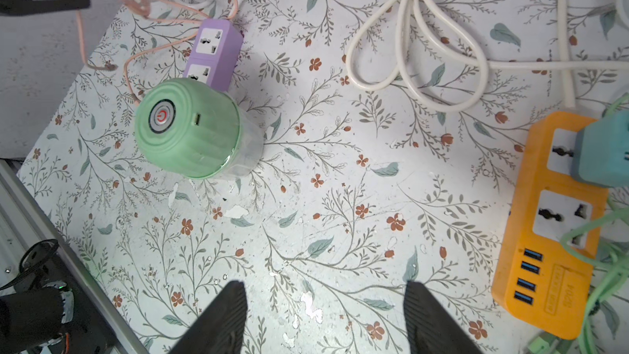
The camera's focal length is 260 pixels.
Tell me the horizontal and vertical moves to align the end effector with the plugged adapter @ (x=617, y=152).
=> right 0.185 metres, up 0.012 metres
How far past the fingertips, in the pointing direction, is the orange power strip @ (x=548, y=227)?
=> ~0.096 metres
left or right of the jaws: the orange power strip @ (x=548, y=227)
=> right
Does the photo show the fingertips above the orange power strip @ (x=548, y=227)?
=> no
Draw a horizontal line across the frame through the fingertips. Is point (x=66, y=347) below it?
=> yes
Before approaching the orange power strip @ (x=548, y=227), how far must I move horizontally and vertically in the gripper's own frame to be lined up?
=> right 0.174 metres, down 0.055 metres
